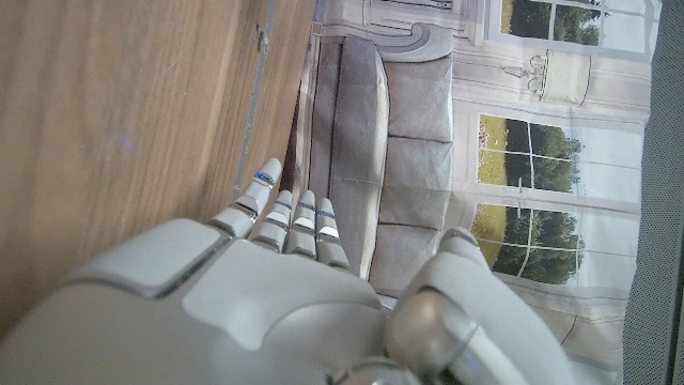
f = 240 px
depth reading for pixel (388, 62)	539 mm
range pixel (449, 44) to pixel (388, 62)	154 mm
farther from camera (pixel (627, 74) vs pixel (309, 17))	pixel (627, 74)
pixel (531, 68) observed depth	566 mm
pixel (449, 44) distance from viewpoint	555 mm
